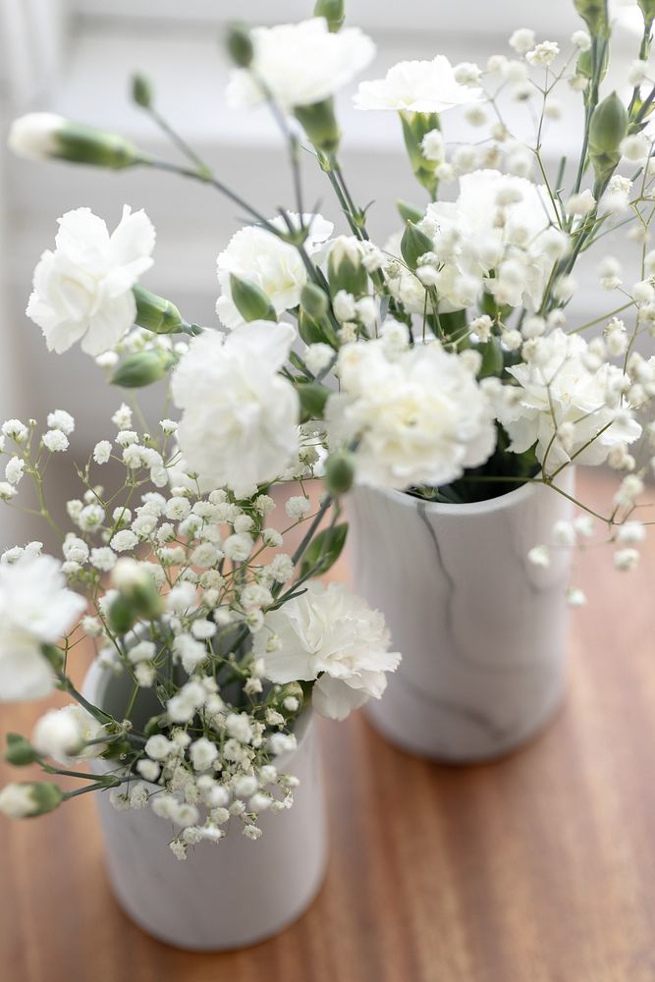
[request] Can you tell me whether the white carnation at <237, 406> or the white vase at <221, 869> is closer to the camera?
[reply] the white carnation
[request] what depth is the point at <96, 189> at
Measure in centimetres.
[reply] about 87.3 cm
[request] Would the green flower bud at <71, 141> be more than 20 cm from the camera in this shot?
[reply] yep
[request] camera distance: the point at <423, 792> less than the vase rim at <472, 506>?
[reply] nope
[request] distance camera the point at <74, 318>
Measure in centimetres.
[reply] about 55.2 cm
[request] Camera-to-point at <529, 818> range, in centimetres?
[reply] about 75.5 cm
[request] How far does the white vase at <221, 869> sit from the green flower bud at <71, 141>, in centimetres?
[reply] about 30.2 cm
